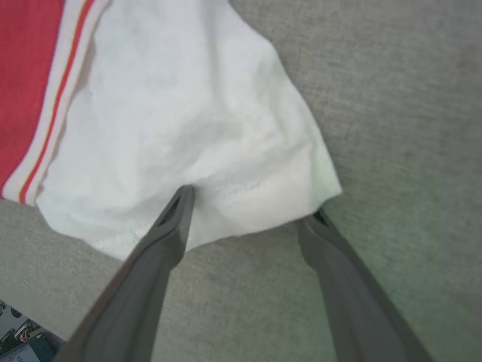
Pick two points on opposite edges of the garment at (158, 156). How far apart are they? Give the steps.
Physical size ~ 11.3 cm
Edges: (99, 250), (245, 23)
Size in the image = sqrt((245 - 99)**2 + (250 - 23)**2) = 270 px
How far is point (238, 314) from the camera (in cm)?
10.5
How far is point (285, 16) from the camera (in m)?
0.092
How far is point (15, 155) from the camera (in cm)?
11.6
